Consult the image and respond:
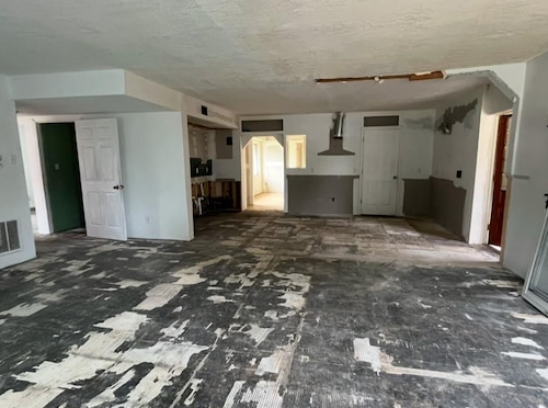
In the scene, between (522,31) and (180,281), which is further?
(180,281)

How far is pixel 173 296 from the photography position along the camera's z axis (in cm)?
300

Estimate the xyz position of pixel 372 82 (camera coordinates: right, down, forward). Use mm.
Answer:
(1392, -1709, 4088)

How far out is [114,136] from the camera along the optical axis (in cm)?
494

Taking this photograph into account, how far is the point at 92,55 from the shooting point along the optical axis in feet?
10.1

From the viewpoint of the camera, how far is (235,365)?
1.98m

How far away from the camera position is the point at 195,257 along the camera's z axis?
166 inches

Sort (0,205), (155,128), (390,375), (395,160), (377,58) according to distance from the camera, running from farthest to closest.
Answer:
1. (395,160)
2. (155,128)
3. (0,205)
4. (377,58)
5. (390,375)

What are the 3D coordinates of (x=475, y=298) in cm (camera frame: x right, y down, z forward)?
(198, 93, 280)

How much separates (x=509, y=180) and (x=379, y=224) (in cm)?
276

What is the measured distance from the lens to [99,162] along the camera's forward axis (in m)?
5.11

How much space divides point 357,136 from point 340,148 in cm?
50

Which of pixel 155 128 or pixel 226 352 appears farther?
pixel 155 128

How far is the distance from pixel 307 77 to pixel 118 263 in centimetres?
351

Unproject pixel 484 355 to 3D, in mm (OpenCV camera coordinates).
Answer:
(1472, 1057, 1984)

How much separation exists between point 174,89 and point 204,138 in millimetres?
3271

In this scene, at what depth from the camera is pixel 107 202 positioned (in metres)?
5.18

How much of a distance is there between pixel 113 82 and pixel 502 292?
4.91 m

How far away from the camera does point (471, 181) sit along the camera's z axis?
14.9 feet

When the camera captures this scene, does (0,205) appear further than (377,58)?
Yes

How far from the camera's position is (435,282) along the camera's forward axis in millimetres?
3188

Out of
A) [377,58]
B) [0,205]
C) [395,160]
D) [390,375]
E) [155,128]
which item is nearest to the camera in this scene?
[390,375]

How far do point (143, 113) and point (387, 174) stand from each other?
211 inches
